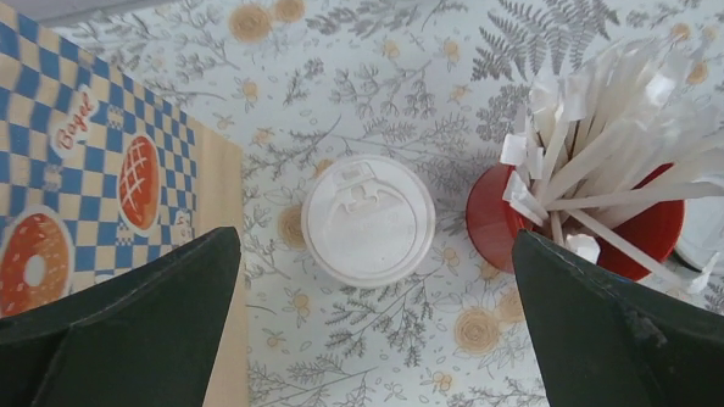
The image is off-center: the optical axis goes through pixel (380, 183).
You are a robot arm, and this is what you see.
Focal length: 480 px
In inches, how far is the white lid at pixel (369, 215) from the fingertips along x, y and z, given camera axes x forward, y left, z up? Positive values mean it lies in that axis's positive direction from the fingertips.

6.3, 0.2, -0.1

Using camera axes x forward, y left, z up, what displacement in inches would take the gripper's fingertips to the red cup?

7.4, -3.2, -0.4

